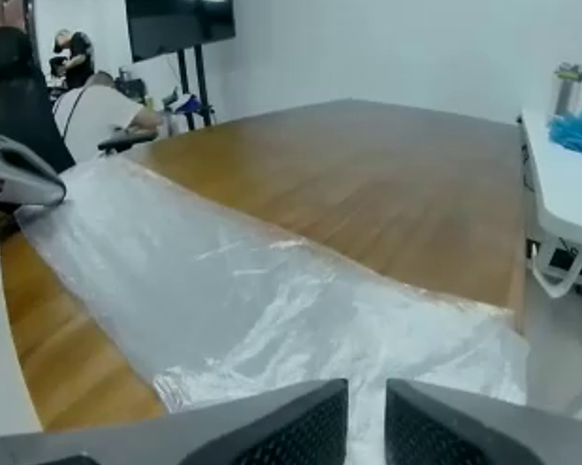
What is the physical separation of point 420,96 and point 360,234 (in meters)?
1.25

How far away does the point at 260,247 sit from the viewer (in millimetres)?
205

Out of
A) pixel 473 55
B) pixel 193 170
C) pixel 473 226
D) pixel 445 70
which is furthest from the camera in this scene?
pixel 445 70

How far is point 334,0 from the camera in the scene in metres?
1.18

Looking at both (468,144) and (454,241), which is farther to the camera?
(468,144)

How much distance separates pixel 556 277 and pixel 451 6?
1.30 meters

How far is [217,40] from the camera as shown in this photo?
1.35 m

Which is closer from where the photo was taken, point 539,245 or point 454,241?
point 454,241

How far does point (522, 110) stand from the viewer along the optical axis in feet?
2.60

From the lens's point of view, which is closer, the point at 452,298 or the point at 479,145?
the point at 452,298

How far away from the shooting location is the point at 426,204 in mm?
233

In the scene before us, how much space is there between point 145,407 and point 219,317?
0.06 metres

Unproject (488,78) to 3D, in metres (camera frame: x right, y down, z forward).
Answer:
(0.782, -0.660, 0.895)

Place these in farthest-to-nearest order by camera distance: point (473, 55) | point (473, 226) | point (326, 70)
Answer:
point (326, 70) > point (473, 55) > point (473, 226)

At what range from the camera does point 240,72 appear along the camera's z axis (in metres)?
1.81

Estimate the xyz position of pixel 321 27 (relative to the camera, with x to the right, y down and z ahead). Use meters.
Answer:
(0.107, -1.072, 1.299)

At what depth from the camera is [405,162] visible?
33.2cm

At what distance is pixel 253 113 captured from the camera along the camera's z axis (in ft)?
6.23

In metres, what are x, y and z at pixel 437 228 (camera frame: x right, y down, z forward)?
(0.113, -0.003, 0.199)

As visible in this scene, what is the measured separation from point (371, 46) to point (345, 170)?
1.23m

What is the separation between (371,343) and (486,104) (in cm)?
127.9

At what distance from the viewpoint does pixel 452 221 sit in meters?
0.20

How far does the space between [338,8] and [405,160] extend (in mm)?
1337
